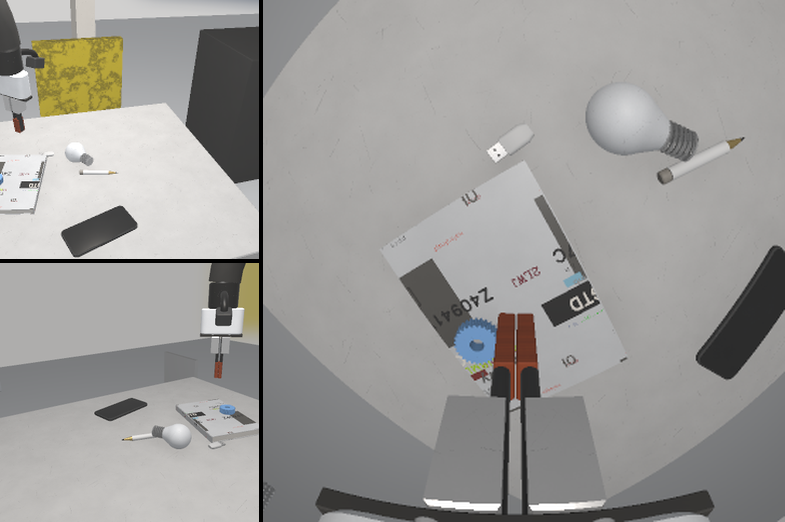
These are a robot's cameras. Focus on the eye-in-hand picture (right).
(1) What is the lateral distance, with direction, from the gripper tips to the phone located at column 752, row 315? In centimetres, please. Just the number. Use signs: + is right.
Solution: +24.5
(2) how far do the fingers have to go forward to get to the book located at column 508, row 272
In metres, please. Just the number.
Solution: 0.115
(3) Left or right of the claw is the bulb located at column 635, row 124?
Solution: right
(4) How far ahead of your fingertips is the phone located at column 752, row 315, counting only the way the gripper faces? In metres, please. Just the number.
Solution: 0.120
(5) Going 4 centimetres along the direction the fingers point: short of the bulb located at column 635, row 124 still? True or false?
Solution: True.
